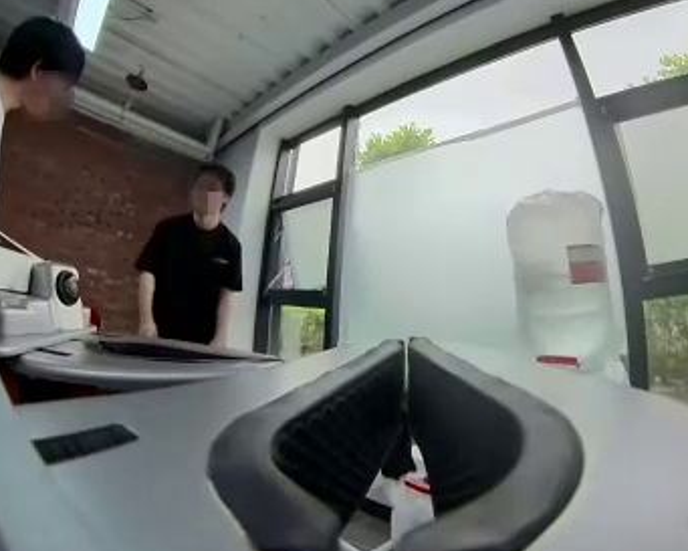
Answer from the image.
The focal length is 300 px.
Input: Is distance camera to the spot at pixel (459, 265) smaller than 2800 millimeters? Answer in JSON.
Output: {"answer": true}
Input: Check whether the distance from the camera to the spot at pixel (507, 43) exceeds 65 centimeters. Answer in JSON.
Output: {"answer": true}
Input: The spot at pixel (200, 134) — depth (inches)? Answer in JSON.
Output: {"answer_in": 134.2}
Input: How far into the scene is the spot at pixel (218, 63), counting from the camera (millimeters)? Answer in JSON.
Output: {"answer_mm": 2201}
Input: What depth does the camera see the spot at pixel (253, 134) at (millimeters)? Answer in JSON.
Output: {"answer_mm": 2831}
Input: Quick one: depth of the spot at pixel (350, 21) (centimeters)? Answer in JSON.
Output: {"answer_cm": 168.6}
